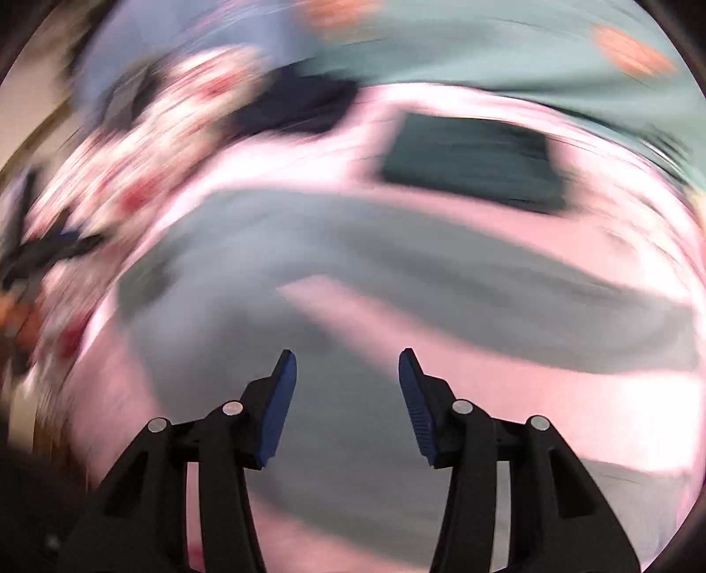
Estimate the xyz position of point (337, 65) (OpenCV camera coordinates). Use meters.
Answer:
(-0.026, -0.504, 0.460)

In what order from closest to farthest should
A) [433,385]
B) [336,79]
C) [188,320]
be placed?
[433,385], [188,320], [336,79]

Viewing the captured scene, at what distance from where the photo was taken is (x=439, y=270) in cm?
21.0

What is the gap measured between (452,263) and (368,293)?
0.243 feet

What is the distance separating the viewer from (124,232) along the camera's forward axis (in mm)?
317

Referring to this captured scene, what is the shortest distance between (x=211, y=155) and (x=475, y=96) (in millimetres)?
480

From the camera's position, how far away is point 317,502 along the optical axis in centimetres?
12.4

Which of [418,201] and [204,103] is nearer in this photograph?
[418,201]

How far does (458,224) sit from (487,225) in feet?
0.098

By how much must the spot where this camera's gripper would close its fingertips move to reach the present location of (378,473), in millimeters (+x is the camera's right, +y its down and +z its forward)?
(16, 72, 1)

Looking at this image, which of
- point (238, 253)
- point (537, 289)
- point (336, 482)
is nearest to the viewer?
point (336, 482)

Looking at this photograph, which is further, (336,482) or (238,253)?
(238,253)

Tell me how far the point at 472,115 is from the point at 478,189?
7.93 inches

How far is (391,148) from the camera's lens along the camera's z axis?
0.292 metres

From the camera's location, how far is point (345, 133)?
34.8cm

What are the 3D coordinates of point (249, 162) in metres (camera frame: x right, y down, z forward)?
(-0.145, -0.182, 0.347)

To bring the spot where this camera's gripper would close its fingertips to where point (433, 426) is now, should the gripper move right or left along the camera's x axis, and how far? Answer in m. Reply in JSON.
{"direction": "right", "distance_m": 0.022}

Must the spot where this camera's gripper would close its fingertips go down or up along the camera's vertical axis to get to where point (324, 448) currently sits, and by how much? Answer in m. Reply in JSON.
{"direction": "down", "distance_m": 0.061}

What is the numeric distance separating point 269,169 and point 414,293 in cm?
25.7

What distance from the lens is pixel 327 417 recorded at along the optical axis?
0.155 m

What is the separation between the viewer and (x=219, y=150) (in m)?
0.404

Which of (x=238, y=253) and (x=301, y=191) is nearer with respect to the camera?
(x=238, y=253)

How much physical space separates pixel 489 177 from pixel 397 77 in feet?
1.207

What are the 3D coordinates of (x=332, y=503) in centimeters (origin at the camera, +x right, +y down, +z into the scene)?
(-1.0, 12.8, 12.3)

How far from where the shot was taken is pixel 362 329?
0.190 m

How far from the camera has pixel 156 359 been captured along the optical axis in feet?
0.627

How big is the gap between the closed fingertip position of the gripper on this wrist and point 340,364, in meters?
0.047
